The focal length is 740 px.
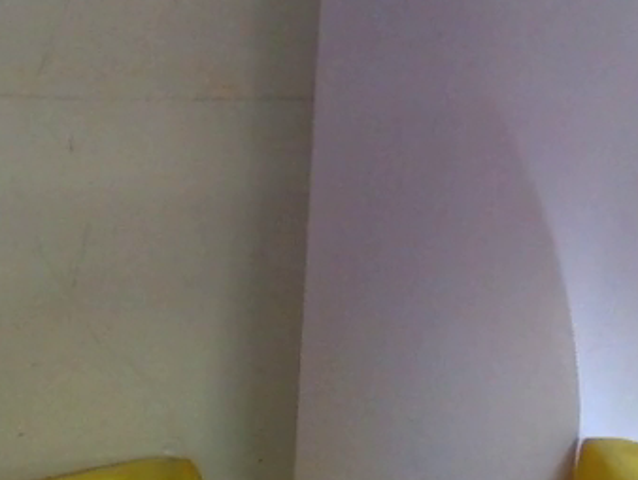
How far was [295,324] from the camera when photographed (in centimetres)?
9.0

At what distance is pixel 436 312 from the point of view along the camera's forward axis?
9.1cm

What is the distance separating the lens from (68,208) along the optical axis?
3.08 inches

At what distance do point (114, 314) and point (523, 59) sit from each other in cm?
5.4

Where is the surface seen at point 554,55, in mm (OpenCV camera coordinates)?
(28, -22, 85)

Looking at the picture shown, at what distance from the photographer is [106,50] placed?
7.4cm

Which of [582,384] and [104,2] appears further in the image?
[582,384]

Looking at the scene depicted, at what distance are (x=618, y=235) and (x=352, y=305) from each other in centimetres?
3.9

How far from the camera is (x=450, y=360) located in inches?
3.66

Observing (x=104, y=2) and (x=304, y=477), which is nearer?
(x=104, y=2)

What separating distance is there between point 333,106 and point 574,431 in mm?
59

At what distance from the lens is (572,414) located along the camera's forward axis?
0.10 meters

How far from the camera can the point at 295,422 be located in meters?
0.09

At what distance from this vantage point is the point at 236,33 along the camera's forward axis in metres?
0.08

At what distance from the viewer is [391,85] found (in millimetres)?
80

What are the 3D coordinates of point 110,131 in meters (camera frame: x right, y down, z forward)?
(-0.021, -0.011, 0.077)

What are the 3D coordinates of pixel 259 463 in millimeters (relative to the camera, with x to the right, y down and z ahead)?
(-7, 28, 94)

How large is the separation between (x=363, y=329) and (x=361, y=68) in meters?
0.03

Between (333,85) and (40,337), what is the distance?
41 mm
